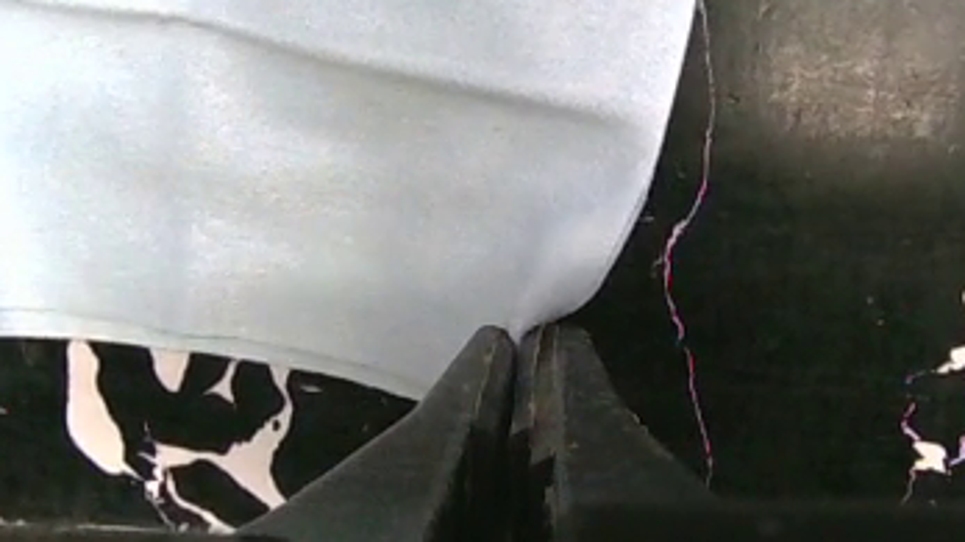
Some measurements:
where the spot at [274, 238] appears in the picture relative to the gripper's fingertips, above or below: Above
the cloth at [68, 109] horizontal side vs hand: Left
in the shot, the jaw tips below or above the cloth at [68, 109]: Below
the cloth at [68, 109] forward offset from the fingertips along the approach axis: 1.1 inches
